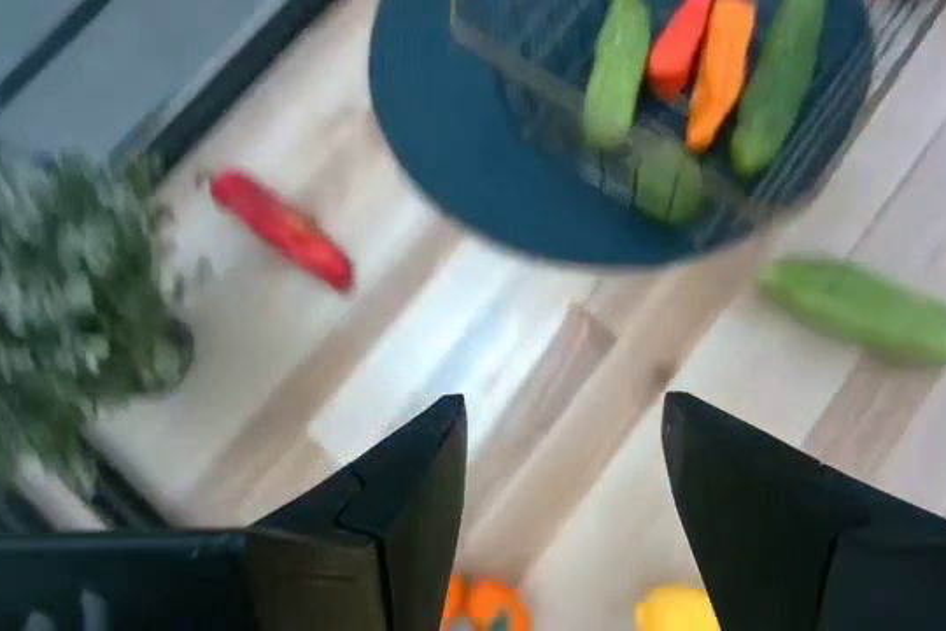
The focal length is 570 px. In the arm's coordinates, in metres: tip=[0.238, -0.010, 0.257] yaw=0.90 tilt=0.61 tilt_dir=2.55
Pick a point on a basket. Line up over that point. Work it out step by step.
Basket: pixel (531, 35)
Going straight down, the gripper lands at: (550, 457)
Error right in the image ≈ -0.010 m
Error up in the image ≈ 0.325 m
Image right, in the arm's axes = (cos(yaw), sin(yaw)) = (cos(0.90), sin(0.90)) = (0.622, 0.783)
Image up, in the arm's axes = (-sin(yaw), cos(yaw)) = (-0.783, 0.622)
Move = error right × image right + error up × image up = -0.010 × (0.622, 0.783) + 0.325 × (-0.783, 0.622) = (-0.261, 0.194) m
Target = tip + move = (0.238, -0.010) + (-0.261, 0.194) = (-0.023, 0.184) m
Distance to move = √((-0.261)² + 0.194²) = 0.325 m
Already lined up (within 0.02 m)? 0.325 ≥ 0.02, so no
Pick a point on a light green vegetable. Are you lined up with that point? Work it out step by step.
Light green vegetable: pixel (840, 297)
Going straight down, the gripper lands at: (550, 457)
Error right in the image ≈ 0.178 m
Error up in the image ≈ 0.094 m
Image right, in the arm's axes = (cos(yaw), sin(yaw)) = (cos(0.90), sin(0.90)) = (0.622, 0.783)
Image up, in the arm's axes = (-sin(yaw), cos(yaw)) = (-0.783, 0.622)
Move = error right × image right + error up × image up = 0.178 × (0.622, 0.783) + 0.094 × (-0.783, 0.622) = (0.037, 0.198) m
Target = tip + move = (0.238, -0.010) + (0.037, 0.198) = (0.275, 0.188) m
Distance to move = √(0.037² + 0.198²) = 0.201 m
Lined up (within 0.02 m)? 0.201 ≥ 0.02, so no
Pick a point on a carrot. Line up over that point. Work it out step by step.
Carrot: pixel (722, 72)
Going straight down, the gripper lands at: (550, 457)
Error right in the image ≈ 0.125 m
Error up in the image ≈ 0.263 m
Image right, in the arm's axes = (cos(yaw), sin(yaw)) = (cos(0.90), sin(0.90)) = (0.622, 0.783)
Image up, in the arm's axes = (-sin(yaw), cos(yaw)) = (-0.783, 0.622)
Move = error right × image right + error up × image up = 0.125 × (0.622, 0.783) + 0.263 × (-0.783, 0.622) = (-0.128, 0.261) m
Target = tip + move = (0.238, -0.010) + (-0.128, 0.261) = (0.110, 0.251) m
Distance to move = √((-0.128)² + 0.261²) = 0.291 m
Already lined up (within 0.02 m)? 0.291 ≥ 0.02, so no
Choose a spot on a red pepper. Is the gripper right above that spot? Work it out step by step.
Red pepper: pixel (286, 228)
Going straight down, the gripper lands at: (550, 457)
Error right in the image ≈ -0.182 m
Error up in the image ≈ 0.154 m
Image right, in the arm's axes = (cos(yaw), sin(yaw)) = (cos(0.90), sin(0.90)) = (0.622, 0.783)
Image up, in the arm's axes = (-sin(yaw), cos(yaw)) = (-0.783, 0.622)
Move = error right × image right + error up × image up = -0.182 × (0.622, 0.783) + 0.154 × (-0.783, 0.622) = (-0.234, -0.047) m
Target = tip + move = (0.238, -0.010) + (-0.234, -0.047) = (0.004, -0.057) m
Distance to move = √((-0.234)² + (-0.047)²) = 0.239 m
Lined up (within 0.02 m)? 0.239 ≥ 0.02, so no
